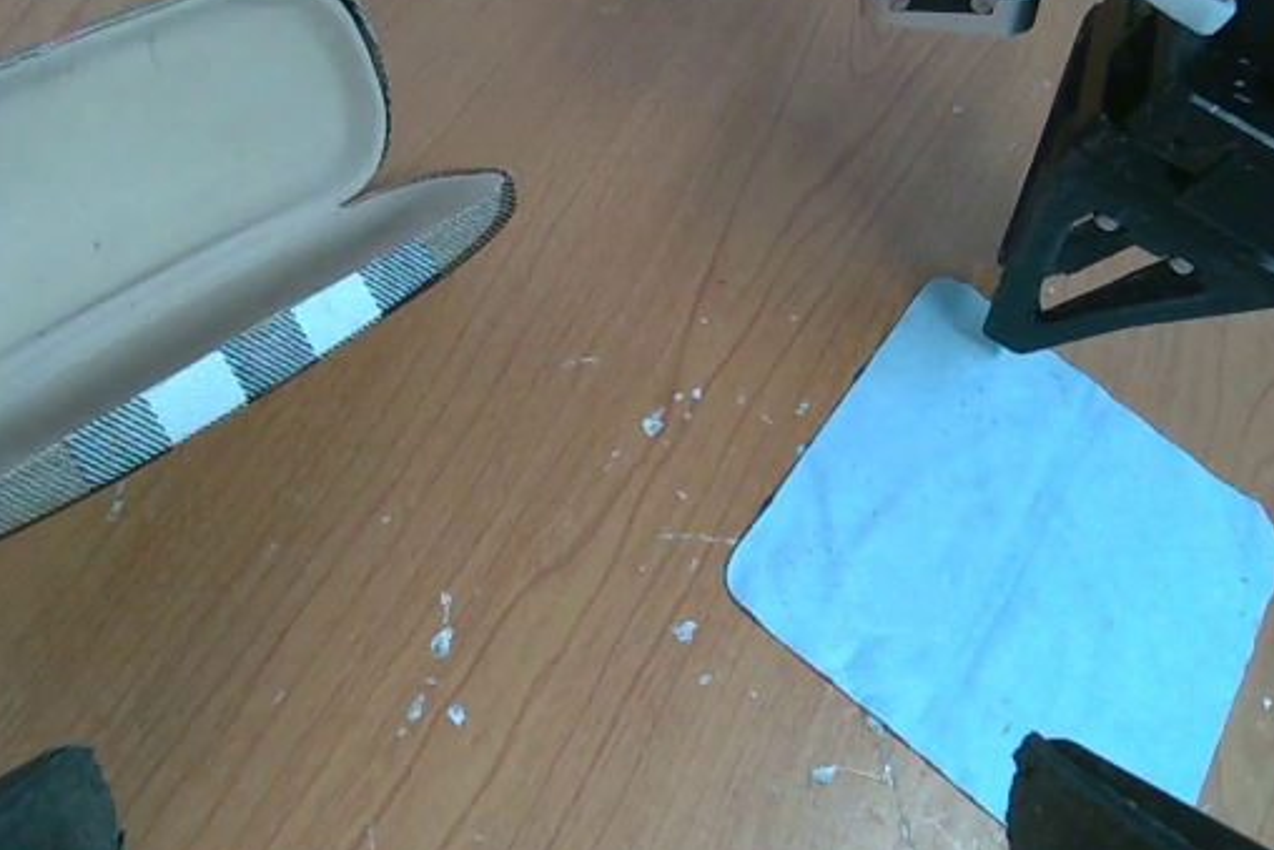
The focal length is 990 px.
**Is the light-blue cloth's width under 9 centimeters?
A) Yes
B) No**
B

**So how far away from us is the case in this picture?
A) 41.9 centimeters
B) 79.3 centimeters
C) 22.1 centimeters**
C

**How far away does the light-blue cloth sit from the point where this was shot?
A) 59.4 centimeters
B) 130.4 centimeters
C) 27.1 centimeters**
C

